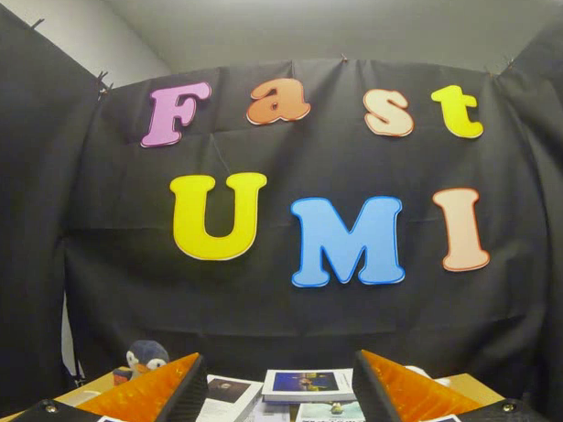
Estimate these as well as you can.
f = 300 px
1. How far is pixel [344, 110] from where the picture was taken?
106.1 cm
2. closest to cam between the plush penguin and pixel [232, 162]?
the plush penguin
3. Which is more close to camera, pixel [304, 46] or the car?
I can't find the car in this picture.
